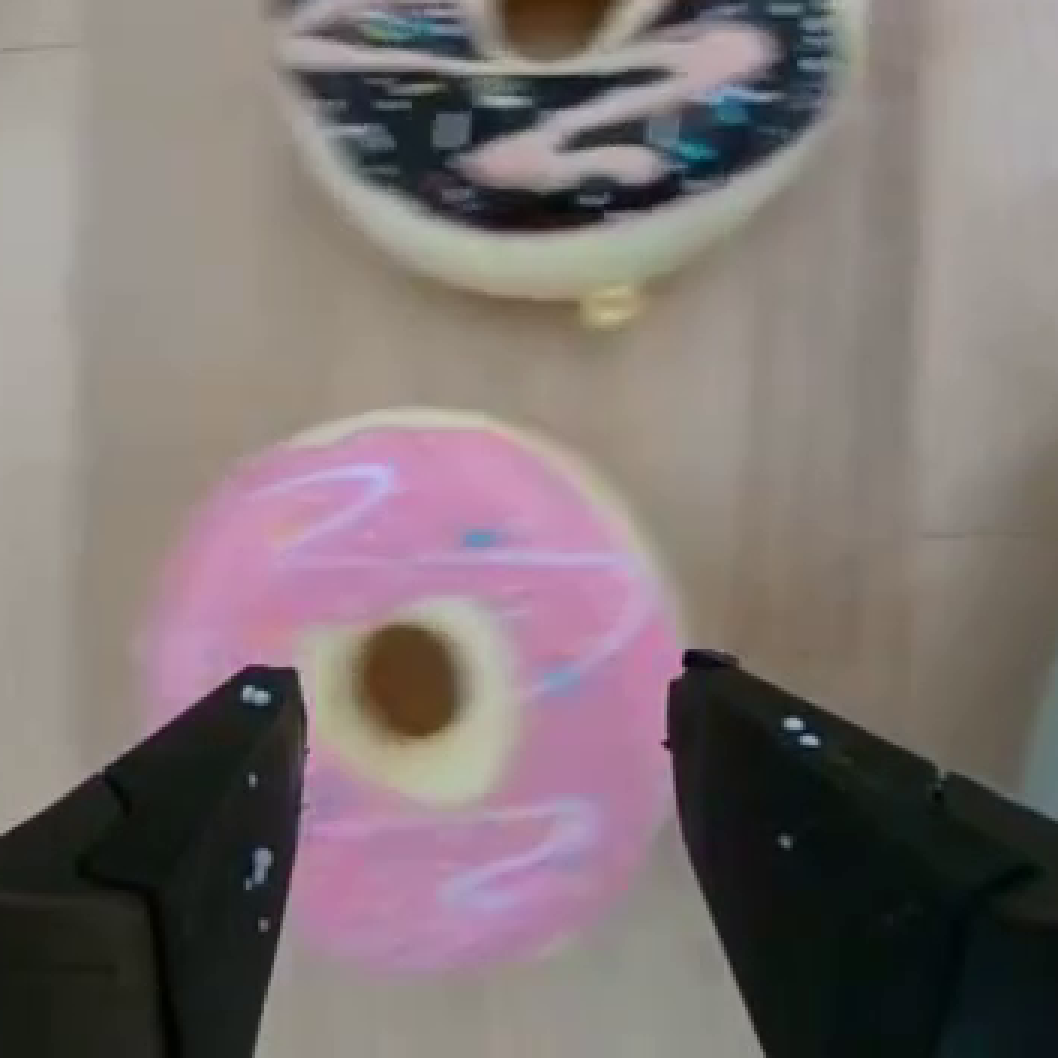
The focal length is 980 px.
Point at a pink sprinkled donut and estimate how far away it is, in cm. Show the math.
Location: (416, 692)
Edge pixels: (280, 445), (590, 914)
Size in the image = √((590 - 280)² + (914 - 445)²) = 562 px
Real size ≈ 7.8 cm
Distance from the camera = focal length × real size / size in the image = 980 × 7.8 / 562 = 13.6 cm
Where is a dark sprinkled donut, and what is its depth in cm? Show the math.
Location: (554, 100)
Edge pixels: (302, 153), (807, 153)
Size in the image = 807 - 302 = 505 px
Real size ≈ 6.9 cm
Distance from the camera = focal length × real size / size in the image = 980 × 6.9 / 505 = 13.4 cm
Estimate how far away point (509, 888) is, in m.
0.131
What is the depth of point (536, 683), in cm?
13.2
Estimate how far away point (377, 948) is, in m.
0.136
